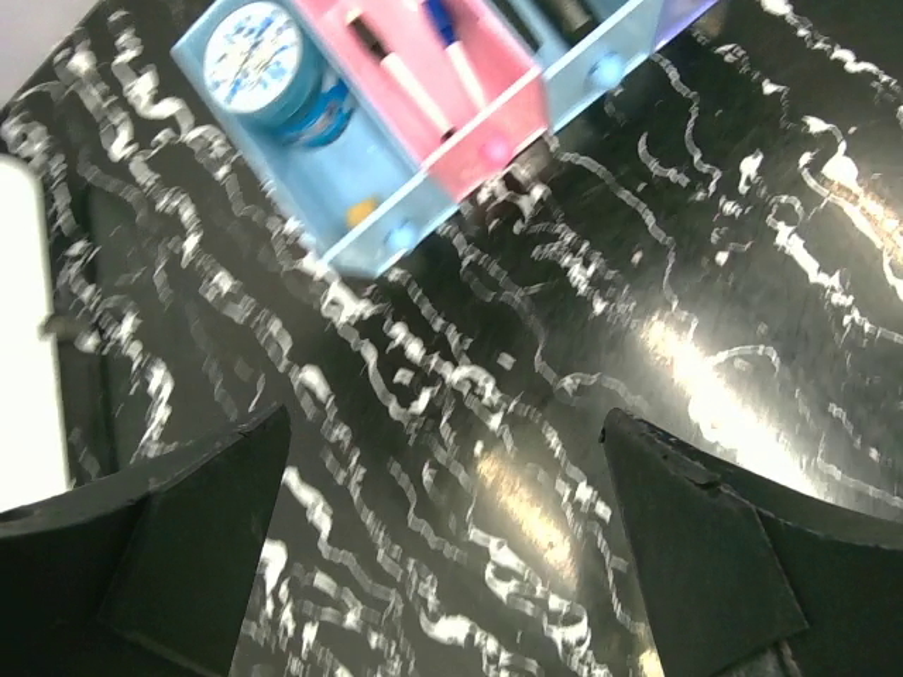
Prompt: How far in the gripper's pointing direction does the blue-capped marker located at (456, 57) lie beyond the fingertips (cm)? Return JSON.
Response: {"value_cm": 28.6}

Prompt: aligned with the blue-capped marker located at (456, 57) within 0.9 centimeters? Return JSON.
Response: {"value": false}

